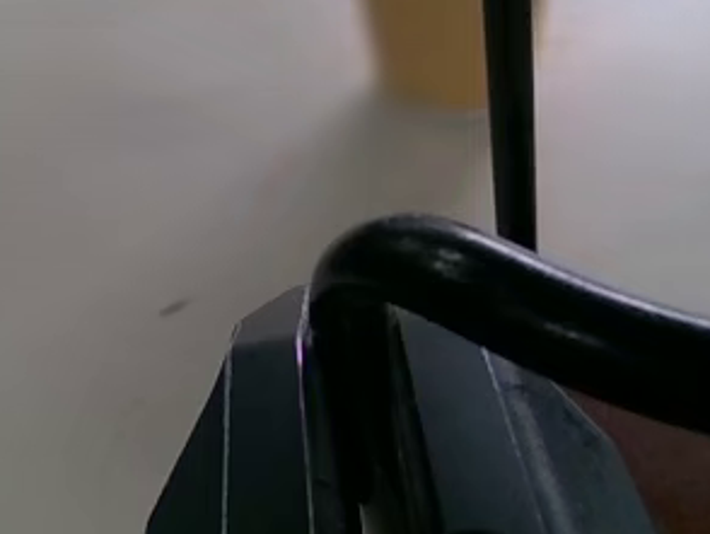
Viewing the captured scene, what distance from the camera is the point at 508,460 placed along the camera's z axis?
0.218 ft

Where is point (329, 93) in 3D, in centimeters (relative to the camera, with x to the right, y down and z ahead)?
(-1.0, -6.5, 35.8)

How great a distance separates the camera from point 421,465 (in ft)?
0.220

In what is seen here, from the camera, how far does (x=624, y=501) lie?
6.6 cm

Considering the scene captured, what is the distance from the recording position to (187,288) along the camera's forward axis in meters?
0.280

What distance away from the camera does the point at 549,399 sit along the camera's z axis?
0.071 metres

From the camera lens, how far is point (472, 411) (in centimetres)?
7.0

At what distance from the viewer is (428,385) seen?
2.83 inches

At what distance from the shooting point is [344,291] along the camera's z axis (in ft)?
0.220

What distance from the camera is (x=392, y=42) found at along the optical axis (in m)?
0.322

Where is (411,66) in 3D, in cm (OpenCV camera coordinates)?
(1.9, -6.8, 32.7)
